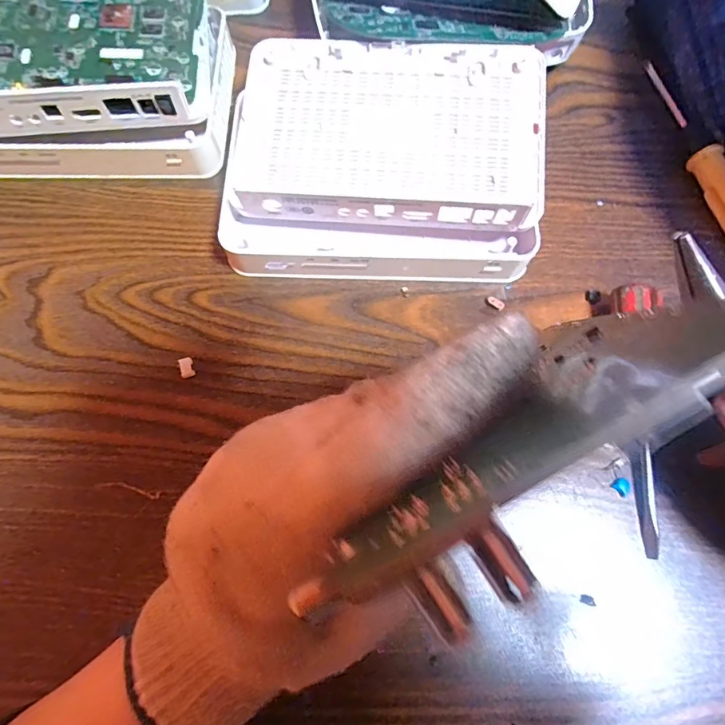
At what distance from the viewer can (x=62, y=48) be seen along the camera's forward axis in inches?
10.99

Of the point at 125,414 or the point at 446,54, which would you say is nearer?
the point at 125,414

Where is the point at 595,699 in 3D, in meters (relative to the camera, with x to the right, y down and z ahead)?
(0.107, 0.155, 0.211)

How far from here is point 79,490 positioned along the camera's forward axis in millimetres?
235

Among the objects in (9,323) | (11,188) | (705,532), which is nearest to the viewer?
(705,532)

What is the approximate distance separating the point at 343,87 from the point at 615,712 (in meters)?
0.357

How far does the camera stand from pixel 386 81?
277mm

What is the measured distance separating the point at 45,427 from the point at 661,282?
1.177ft

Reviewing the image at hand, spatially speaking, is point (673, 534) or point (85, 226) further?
point (85, 226)

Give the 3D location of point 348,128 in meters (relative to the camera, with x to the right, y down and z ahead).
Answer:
(-0.008, -0.140, 0.274)

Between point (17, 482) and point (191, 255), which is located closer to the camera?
point (17, 482)

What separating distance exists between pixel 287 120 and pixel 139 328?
0.151 meters

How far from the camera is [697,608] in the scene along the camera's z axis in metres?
0.226

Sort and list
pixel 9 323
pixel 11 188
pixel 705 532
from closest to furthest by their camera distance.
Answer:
pixel 705 532 < pixel 9 323 < pixel 11 188

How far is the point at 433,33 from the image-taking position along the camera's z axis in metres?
0.277

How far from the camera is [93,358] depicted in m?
0.258

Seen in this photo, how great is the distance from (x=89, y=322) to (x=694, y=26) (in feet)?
1.389

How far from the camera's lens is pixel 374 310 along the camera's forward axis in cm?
27.1

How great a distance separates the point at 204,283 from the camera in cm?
27.4

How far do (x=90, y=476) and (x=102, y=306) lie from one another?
97 mm

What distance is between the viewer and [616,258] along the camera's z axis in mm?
284

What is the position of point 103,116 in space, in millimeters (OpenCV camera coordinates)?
(-151, -144, 269)

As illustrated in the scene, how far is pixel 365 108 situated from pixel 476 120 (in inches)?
2.61
